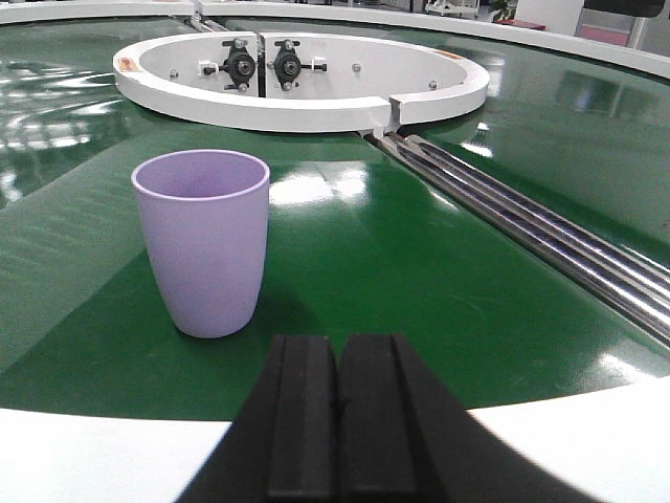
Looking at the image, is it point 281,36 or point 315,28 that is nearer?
point 281,36

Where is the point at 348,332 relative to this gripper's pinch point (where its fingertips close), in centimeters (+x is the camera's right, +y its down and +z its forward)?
(0.8, 3.5, 22.4)

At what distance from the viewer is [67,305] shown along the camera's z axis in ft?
1.16

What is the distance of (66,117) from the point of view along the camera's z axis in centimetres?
68.7

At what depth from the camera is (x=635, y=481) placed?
0.25m

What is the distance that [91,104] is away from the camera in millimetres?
746

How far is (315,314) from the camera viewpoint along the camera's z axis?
0.36 metres

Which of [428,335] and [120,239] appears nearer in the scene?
[428,335]

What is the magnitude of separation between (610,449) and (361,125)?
505mm

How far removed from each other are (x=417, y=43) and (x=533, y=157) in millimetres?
812

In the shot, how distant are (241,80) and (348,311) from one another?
867 millimetres

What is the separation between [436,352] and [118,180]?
36.8 centimetres

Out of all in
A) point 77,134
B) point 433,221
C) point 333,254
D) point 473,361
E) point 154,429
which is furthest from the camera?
point 77,134

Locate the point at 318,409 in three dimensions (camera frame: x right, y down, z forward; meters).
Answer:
(-0.003, 0.030, 0.088)

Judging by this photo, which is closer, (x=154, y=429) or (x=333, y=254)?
(x=154, y=429)

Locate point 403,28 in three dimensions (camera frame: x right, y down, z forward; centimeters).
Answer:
(20.6, -62.7, 158.5)

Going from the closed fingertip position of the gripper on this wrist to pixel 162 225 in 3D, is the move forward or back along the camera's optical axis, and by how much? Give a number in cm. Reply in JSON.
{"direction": "forward", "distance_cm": 15.9}

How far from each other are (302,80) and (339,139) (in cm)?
55.2

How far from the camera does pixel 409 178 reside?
1.898ft

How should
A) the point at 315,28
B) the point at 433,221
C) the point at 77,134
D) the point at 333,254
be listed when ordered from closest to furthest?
the point at 333,254
the point at 433,221
the point at 77,134
the point at 315,28

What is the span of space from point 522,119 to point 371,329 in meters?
0.59

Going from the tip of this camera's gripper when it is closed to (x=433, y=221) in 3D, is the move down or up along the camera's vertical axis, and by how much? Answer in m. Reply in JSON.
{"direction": "up", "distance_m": 0.043}

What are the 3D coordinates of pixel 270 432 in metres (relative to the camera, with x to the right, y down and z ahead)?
(-0.010, 0.032, 0.084)

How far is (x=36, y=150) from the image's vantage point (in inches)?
23.09

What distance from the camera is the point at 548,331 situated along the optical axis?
35.8 cm

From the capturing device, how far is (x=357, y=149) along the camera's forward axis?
0.65 metres

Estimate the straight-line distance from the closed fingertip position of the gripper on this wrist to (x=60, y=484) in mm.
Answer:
185
